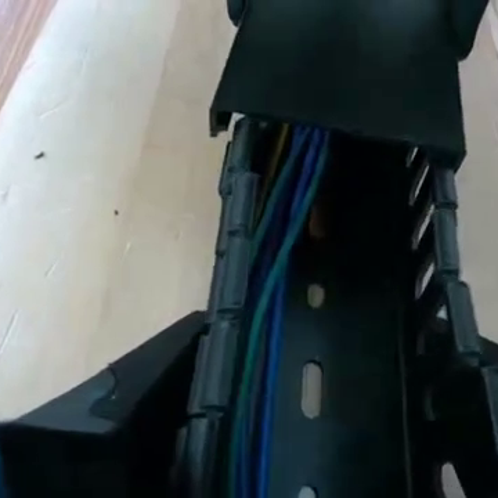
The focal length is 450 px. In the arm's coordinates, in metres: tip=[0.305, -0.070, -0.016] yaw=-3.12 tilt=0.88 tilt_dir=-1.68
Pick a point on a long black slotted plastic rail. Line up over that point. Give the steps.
Long black slotted plastic rail: at (339, 345)
Spot straight below the gripper: (315, 330)
Error right in the image: about 0.005 m
Error up in the image: about -0.004 m
Image right, in the arm's axes = (cos(yaw), sin(yaw)) = (cos(-3.12), sin(-3.12)) = (-1.000, -0.022)
Image up, in the arm's axes = (-sin(yaw), cos(yaw)) = (0.022, -1.000)
Move = error right * image right + error up * image up = 0.005 * (-1.000, -0.022) + (-0.004) * (0.022, -1.000) = (-0.005, 0.004) m
Goal = tip + move = (0.305, -0.070) + (-0.005, 0.004) = (0.300, -0.066) m
Length of the move = sqrt((-0.005)^2 + 0.004^2) = 0.006 m
Lined up to begin with (within 0.02 m)? 0.006 < 0.02, so yes
